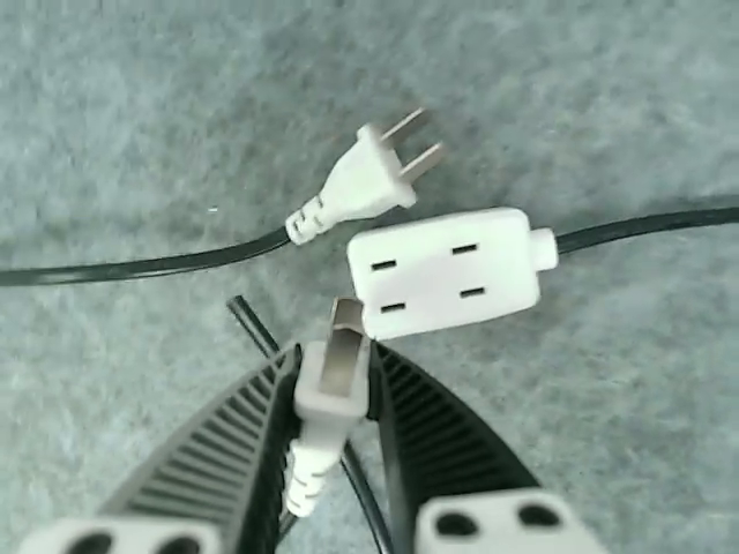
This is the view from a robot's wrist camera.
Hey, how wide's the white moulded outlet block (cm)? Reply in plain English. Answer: The white moulded outlet block is approximately 3.1 cm in width.
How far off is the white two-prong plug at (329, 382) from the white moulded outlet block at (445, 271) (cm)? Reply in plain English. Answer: Taking depth into account, the white moulded outlet block and the white two-prong plug are 5.2 cm apart.
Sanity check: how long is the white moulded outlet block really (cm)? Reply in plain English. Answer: The overall length of the white moulded outlet block works out to 5.8 cm.
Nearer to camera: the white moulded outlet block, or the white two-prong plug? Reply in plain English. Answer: For the white moulded outlet block versus the white two-prong plug, closer to the camera is the white two-prong plug.
